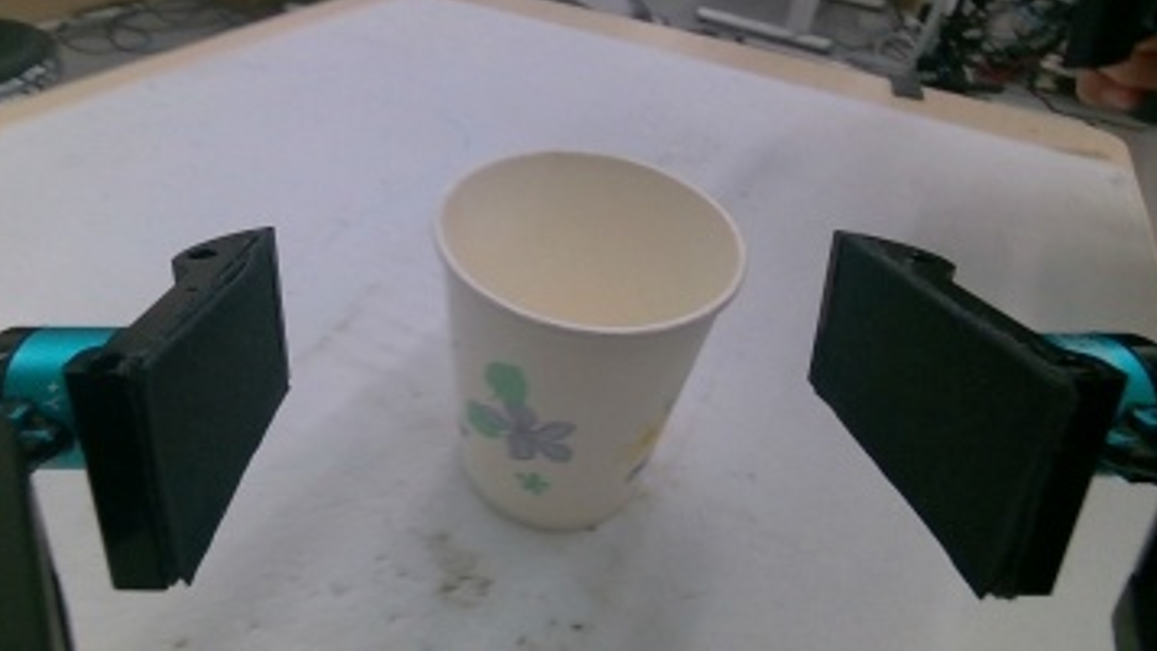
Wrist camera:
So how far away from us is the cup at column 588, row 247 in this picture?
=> Approx. 0.195 m
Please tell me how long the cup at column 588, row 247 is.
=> Approx. 0.097 m
